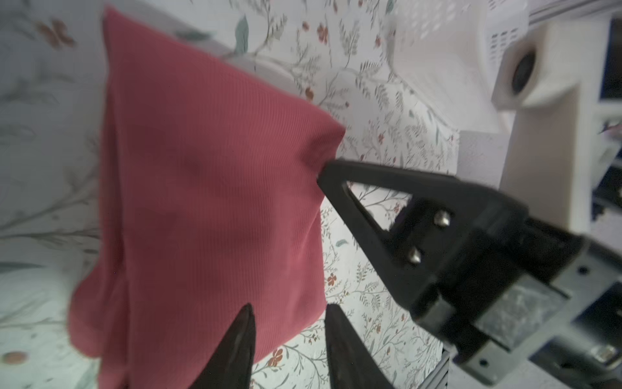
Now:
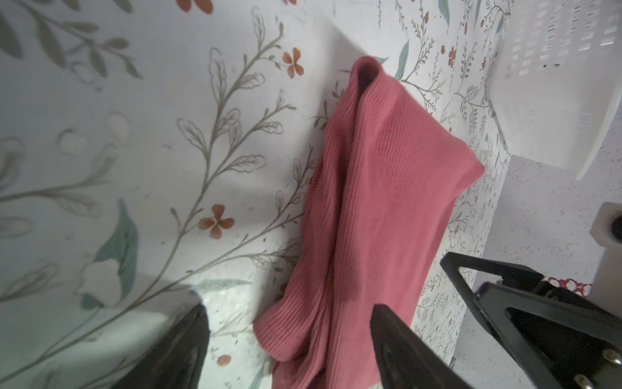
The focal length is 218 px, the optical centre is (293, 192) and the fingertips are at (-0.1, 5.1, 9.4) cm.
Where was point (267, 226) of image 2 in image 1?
[57, 202]
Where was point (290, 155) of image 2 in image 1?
[78, 127]
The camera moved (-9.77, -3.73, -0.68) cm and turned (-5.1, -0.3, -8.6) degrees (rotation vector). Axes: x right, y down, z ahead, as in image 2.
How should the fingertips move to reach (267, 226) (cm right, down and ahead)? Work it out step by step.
Match in image 1: (57, 202)
Lens distortion: small
With the camera's turn undone = (57, 202) rotated by (5.1, 0.3, 8.6) degrees = (60, 147)
Shift in x = 60 - 267 = -207 px
Pixels from centre = 60 - 293 = -233 px
Depth = (focal length * move right - pixels from centre * move ahead) / shift = (218 * (-9.77) - (-233) * (-0.68)) / (-207) = (-2129.86 - 158.44) / (-207) = -2288.3 / (-207) = 11.1 cm
Right of the camera = (x - centre x) * depth / focal length = (267 - 293) * 11.1 / 218 = -1.3 cm
Down from the camera = (y - centre y) * depth / focal length = (226 - 192) * 11.1 / 218 = 1.7 cm
From the fingertips = (right, down, depth) - fingertips = (-1.3, 1.7, 11.1) - (-0.1, 5.1, 9.4) = (-1.2, -3.4, 1.7) cm
Is that point where the fingertips would close? no
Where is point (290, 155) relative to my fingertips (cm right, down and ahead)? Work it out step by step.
Match in image 1: (78, 127)
Lens distortion: small
With the camera's turn undone = (78, 127) rotated by (5.1, 0.3, 8.6) degrees = (86, 73)
Shift in x = 86 - 290 = -204 px
Pixels from centre = 86 - 293 = -207 px
Depth = (focal length * move right - pixels from centre * move ahead) / shift = (218 * (-9.77) - (-207) * (-0.68)) / (-204) = (-2129.86 - 140.76) / (-204) = -2270.62 / (-204) = 11.1 cm
Right of the camera = (x - centre x) * depth / focal length = (290 - 293) * 11.1 / 218 = -0.2 cm
Down from the camera = (y - centre y) * depth / focal length = (155 - 192) * 11.1 / 218 = -1.9 cm
From the fingertips = (right, down, depth) - fingertips = (-0.2, -1.9, 11.1) - (-0.1, 5.1, 9.4) = (-0.1, -7.0, 1.7) cm
Is that point where the fingertips would close? no
